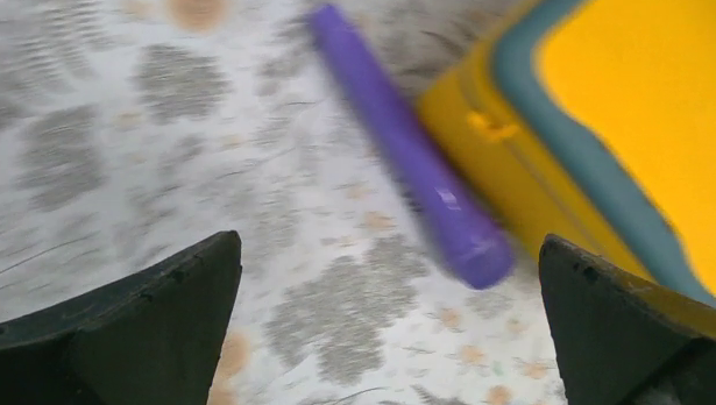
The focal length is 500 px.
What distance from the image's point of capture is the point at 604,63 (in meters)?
0.242

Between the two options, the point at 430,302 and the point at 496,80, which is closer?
the point at 496,80

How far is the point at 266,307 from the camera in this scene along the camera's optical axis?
0.371 meters

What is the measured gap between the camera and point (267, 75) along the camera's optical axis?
1.210 feet

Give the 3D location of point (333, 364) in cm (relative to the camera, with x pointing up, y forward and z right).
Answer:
(-12.0, 37.9, -1.7)

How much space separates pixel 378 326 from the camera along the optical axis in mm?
384

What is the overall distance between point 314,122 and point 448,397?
9.30 inches

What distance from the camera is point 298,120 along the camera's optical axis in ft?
1.223

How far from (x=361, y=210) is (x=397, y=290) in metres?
0.068

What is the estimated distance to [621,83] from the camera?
0.798ft

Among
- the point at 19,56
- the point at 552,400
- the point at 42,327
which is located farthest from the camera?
the point at 552,400

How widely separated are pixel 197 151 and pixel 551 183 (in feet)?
0.789

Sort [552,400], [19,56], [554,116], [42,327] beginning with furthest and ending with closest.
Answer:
1. [552,400]
2. [19,56]
3. [554,116]
4. [42,327]

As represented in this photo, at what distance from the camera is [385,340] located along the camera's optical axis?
1.263 ft

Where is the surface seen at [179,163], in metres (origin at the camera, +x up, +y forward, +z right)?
(0.028, 0.361, -0.125)

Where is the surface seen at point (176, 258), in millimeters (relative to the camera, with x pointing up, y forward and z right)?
(-13, 120, -42)

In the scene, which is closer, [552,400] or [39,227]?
[39,227]

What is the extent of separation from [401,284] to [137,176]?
20.5 cm

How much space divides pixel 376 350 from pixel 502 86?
9.03 inches

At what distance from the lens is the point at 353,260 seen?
38.0 centimetres

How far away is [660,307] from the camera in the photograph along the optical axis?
0.280ft

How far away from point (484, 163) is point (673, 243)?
0.384 feet
